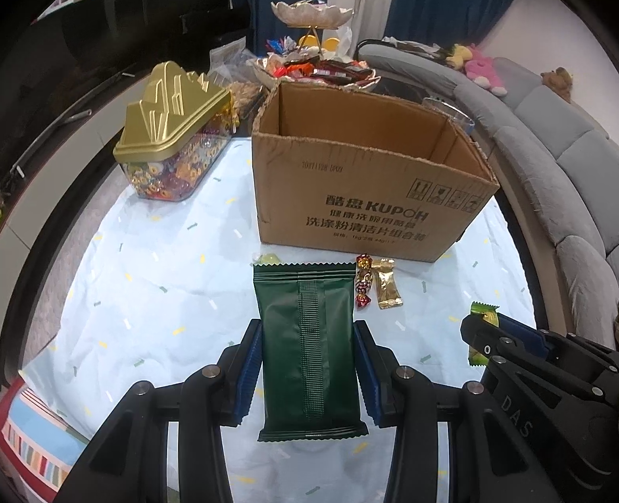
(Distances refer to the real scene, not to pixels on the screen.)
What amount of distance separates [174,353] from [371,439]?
219 mm

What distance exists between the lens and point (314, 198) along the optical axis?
0.717ft

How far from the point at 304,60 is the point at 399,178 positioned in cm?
49.5

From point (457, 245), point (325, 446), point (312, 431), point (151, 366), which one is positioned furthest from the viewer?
point (457, 245)

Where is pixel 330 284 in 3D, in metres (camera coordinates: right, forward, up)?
(0.010, 0.118, -0.016)

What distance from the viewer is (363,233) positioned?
0.845 feet

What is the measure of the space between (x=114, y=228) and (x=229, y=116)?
0.903 feet

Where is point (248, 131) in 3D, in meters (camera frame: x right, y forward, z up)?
(-0.122, 0.444, 0.245)

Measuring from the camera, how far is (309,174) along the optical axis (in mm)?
196

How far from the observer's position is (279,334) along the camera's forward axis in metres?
0.11

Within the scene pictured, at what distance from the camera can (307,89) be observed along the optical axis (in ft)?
0.83

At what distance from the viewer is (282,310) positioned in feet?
0.37

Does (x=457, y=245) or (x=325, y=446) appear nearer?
(x=325, y=446)

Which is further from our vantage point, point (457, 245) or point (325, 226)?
point (457, 245)

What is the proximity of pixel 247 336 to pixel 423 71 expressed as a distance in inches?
77.78

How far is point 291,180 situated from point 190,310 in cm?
17.2

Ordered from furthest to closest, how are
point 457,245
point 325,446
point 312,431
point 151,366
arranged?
point 457,245
point 151,366
point 325,446
point 312,431

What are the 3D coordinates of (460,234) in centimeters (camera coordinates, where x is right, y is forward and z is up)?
(17.2, 24.1, 2.2)

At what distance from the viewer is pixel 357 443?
0.18m

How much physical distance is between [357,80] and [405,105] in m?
0.23

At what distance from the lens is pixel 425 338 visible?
0.24m

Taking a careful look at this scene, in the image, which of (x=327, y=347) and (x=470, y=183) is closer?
(x=327, y=347)

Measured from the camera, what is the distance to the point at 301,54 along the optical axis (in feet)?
1.62
